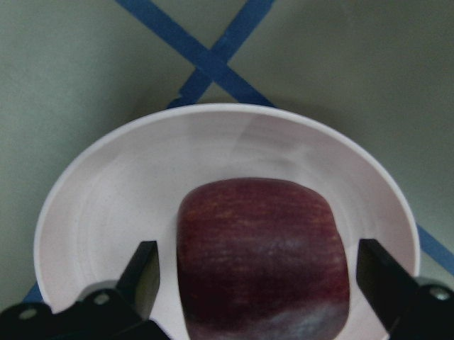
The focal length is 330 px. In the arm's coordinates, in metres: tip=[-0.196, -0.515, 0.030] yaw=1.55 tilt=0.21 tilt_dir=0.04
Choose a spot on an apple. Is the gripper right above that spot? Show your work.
Apple: pixel (262, 261)
Going straight down, the gripper lands at: (256, 249)
Gap right in the image: about 0.001 m
Gap up in the image: about 0.023 m (as if seen from straight overhead; perspective puts the point's pixel below the landing spot)
Image right, in the arm's axes = (cos(yaw), sin(yaw)) = (cos(1.55), sin(1.55)) = (0.021, 1.000)
Image up, in the arm's axes = (-sin(yaw), cos(yaw)) = (-1.000, 0.021)
Move = gap right * image right + gap up * image up = 0.001 * (0.021, 1.000) + 0.023 * (-1.000, 0.021) = (-0.023, 0.001) m
New position = tip + move = (-0.196, -0.515) + (-0.023, 0.001) = (-0.219, -0.514) m
Distance to move = sqrt((-0.023)^2 + 0.001^2) = 0.023 m
Lined up (within 0.02 m)? 0.023 >= 0.02, so no
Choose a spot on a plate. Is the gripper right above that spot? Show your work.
Plate: pixel (115, 200)
Going straight down, the gripper lands at: (256, 249)
Gap right in the image: about -0.073 m
Gap up in the image: about 0.014 m
Image right, in the arm's axes = (cos(yaw), sin(yaw)) = (cos(1.55), sin(1.55)) = (0.021, 1.000)
Image up, in the arm's axes = (-sin(yaw), cos(yaw)) = (-1.000, 0.021)
Move = gap right * image right + gap up * image up = -0.073 * (0.021, 1.000) + 0.014 * (-1.000, 0.021) = (-0.016, -0.073) m
New position = tip + move = (-0.196, -0.515) + (-0.016, -0.073) = (-0.212, -0.588) m
Distance to move = sqrt((-0.016)^2 + (-0.073)^2) = 0.075 m
Lined up (within 0.02 m)? 0.075 >= 0.02, so no
